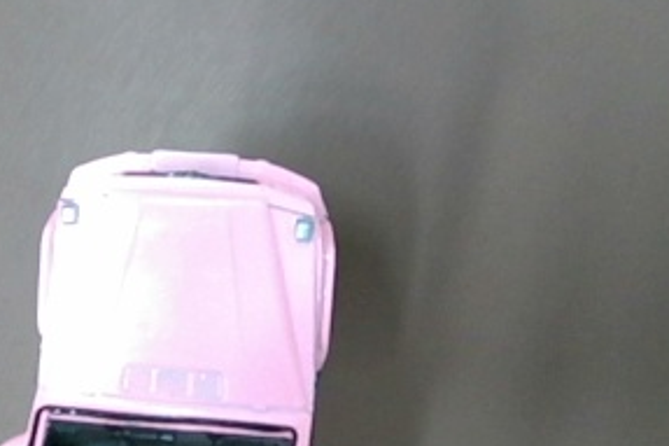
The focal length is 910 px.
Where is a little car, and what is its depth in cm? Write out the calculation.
Location: (187, 265)
Opposite edges: (39, 317), (327, 339)
Apparent span = √((327 - 39)² + (339 - 317)²) = 289 px
Actual span ≈ 4.8 cm
Distance = focal length · actual span / apparent span = 910 · 4.8 / 289 = 15.1 cm
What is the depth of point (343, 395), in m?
0.24
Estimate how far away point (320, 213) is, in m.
0.15
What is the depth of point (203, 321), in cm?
14.7
